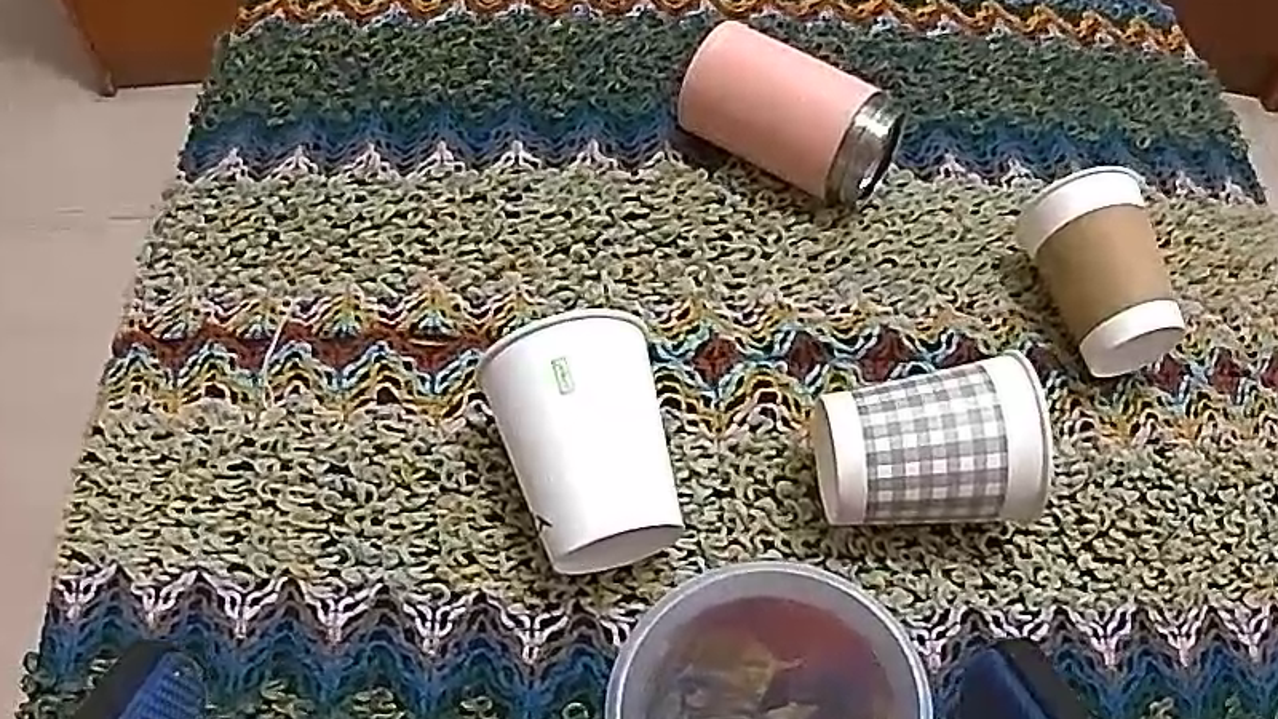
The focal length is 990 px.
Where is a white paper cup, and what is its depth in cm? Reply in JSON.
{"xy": [572, 395], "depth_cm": 36.2}
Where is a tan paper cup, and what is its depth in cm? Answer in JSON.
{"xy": [1088, 237], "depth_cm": 40.7}
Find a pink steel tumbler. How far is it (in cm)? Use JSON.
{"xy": [759, 99], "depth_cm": 46.3}
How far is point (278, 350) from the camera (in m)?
0.451
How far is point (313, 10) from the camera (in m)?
0.592
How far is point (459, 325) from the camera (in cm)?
45.6
